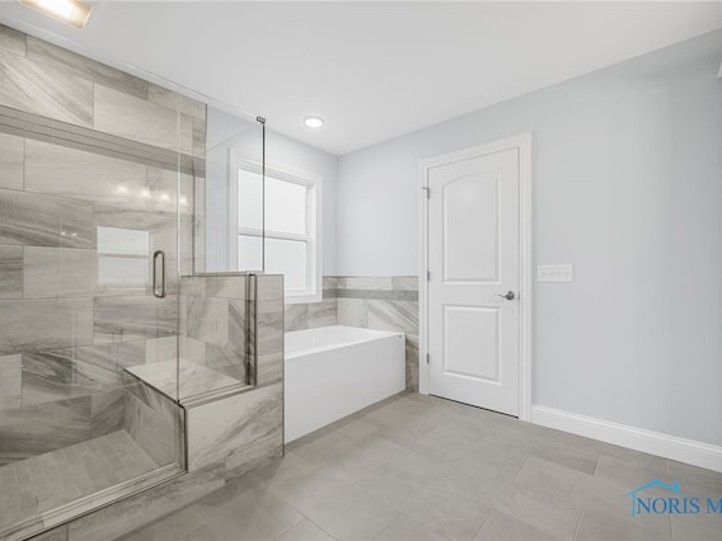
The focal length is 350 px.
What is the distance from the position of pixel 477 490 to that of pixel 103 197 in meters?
2.75

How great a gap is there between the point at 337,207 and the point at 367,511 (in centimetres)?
291

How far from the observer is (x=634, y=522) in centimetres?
150

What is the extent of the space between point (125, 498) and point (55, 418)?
0.99 metres

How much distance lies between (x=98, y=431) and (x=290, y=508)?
1.44 meters

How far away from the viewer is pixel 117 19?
6.12 ft

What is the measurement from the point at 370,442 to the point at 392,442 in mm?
138

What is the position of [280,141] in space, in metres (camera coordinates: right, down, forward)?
(-0.76, -1.22, 3.31)

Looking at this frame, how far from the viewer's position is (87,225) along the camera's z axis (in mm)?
2170

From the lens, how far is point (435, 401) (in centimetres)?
294

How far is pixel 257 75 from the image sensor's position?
2376mm

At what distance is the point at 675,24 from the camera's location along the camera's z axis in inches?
74.4

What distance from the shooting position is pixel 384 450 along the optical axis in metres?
2.15

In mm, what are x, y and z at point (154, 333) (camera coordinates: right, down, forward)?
(-1444, 440, 2450)

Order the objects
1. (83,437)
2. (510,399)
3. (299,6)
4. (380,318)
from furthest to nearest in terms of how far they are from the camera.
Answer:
(380,318), (510,399), (83,437), (299,6)

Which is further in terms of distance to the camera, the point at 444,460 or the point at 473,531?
the point at 444,460

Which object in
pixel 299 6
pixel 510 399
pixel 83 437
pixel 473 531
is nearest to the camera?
pixel 473 531

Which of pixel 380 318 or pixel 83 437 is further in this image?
pixel 380 318

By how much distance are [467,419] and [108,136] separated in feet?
10.3

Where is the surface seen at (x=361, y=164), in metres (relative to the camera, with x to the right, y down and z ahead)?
(0.01, -1.10, 3.65)

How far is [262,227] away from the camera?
2.30 metres

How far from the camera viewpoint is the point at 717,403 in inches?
75.1

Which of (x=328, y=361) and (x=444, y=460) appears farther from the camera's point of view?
(x=328, y=361)
